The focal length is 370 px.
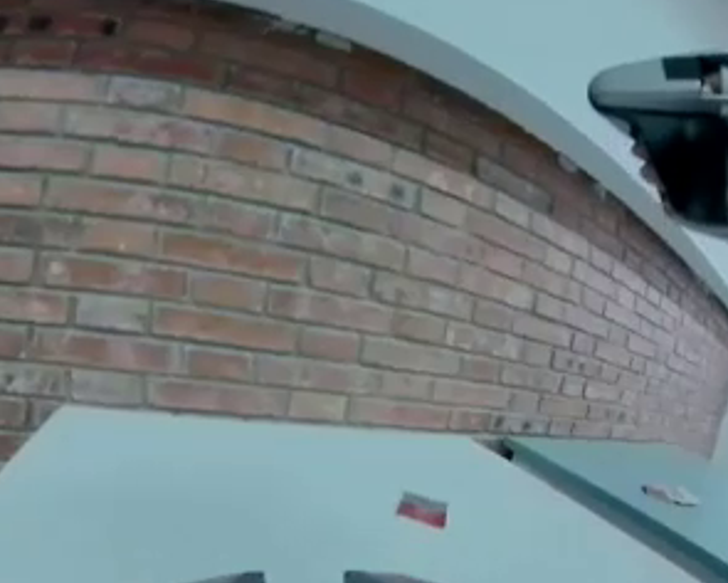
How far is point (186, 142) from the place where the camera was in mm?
529

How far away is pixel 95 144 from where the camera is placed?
46.9cm

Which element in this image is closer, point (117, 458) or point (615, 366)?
point (117, 458)

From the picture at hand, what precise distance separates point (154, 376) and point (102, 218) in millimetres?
251

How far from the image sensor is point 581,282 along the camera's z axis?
92.8cm

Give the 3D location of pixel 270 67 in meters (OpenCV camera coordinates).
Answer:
(-0.138, -0.370, 0.584)

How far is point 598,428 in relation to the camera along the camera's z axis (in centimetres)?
102.3

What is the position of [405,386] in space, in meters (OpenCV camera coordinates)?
(0.084, 0.179, 0.702)

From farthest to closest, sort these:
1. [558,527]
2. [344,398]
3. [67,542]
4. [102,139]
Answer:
[344,398] > [102,139] > [558,527] > [67,542]

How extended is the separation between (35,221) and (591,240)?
1162 millimetres

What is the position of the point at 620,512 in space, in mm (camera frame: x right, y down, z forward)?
(471, 351, 523)

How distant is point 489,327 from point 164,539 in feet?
2.362

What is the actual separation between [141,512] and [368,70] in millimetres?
744

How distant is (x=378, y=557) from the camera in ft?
0.917

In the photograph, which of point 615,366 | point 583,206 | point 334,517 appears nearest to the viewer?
point 334,517

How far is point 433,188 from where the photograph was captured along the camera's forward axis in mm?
719

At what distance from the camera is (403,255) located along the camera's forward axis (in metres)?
0.692

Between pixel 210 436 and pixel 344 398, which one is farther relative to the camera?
pixel 344 398

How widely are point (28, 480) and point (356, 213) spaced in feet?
1.955

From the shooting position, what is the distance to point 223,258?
55.3cm

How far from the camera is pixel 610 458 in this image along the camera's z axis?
83.3 cm

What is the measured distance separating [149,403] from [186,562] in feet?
1.153
